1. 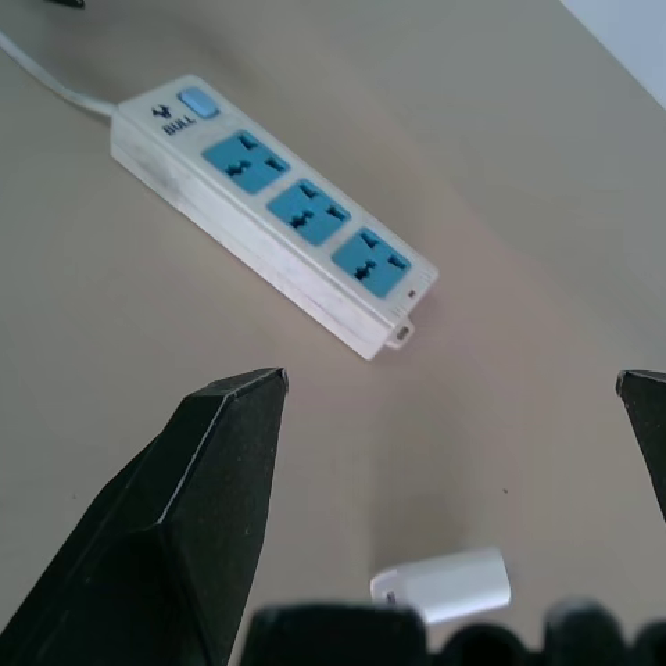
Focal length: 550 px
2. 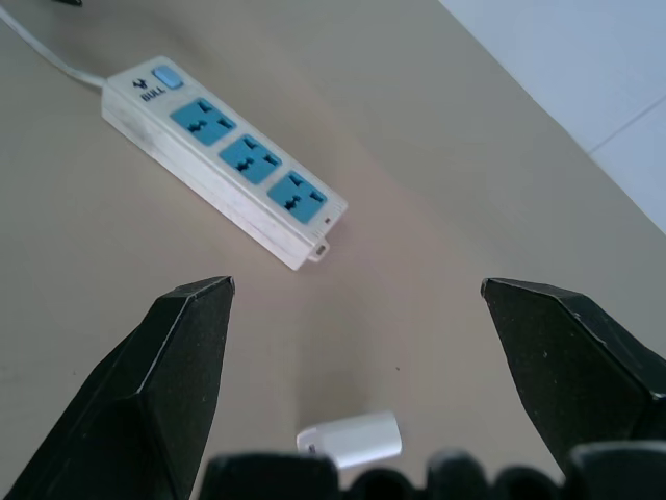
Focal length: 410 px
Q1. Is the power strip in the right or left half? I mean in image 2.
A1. left

